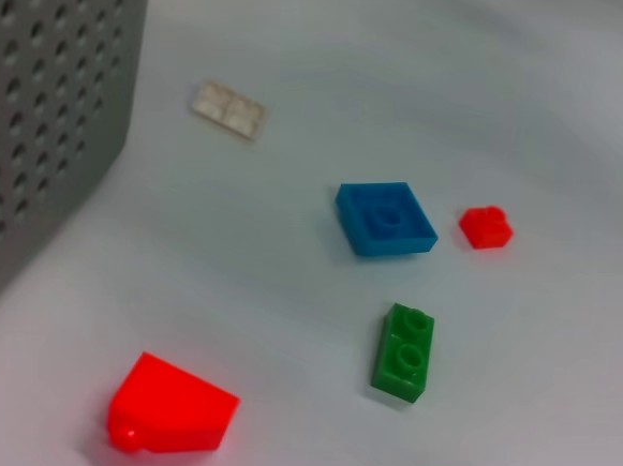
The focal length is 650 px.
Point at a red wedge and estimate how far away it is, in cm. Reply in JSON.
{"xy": [172, 405], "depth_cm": 18.1}
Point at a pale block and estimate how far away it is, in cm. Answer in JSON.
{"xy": [227, 109], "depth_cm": 29.1}
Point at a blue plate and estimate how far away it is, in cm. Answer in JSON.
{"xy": [385, 218], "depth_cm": 26.5}
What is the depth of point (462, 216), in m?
0.28
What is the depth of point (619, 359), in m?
0.26
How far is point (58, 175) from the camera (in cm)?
20.0
